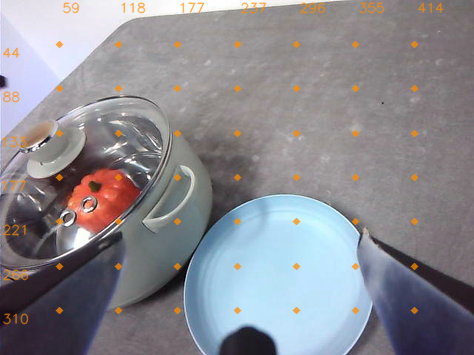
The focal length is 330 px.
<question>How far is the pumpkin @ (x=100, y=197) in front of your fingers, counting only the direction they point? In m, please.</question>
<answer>around 0.235 metres</answer>
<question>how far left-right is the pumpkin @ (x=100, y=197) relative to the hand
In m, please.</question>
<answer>left 0.163 metres</answer>
